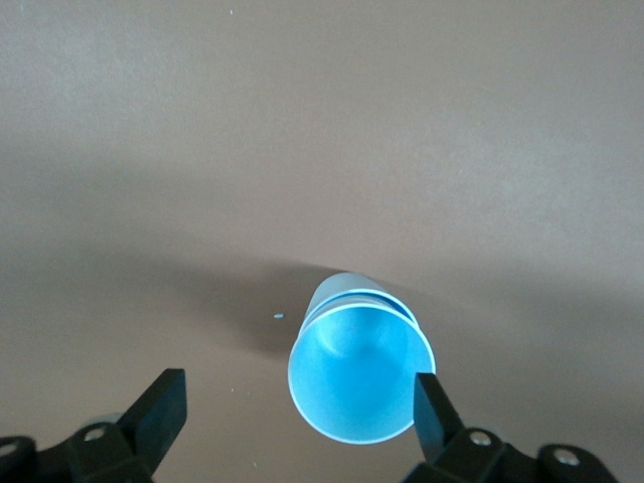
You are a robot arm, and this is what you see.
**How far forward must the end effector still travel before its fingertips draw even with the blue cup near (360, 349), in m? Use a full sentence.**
The remaining forward travel before the fingers are even with the blue cup near (360, 349) is 0.138 metres.

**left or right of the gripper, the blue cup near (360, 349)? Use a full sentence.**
Aligning the TCP with the blue cup near (360, 349) requires a shift to the right.

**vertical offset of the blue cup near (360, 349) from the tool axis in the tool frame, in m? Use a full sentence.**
For the arm to point straight at the blue cup near (360, 349), its up/down shift in the end effector's frame is 0.031 metres down.

